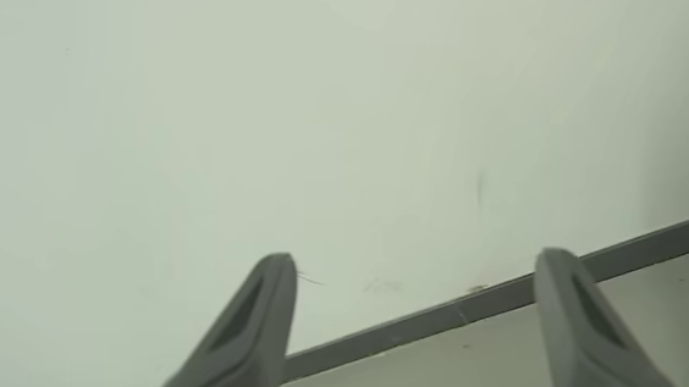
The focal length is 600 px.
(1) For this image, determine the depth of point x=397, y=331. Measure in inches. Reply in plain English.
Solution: I'd say 30.8in.
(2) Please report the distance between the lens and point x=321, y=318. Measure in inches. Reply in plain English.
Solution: About 31.2in from the camera.
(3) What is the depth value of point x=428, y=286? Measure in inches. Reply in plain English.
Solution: 28.8in or so.
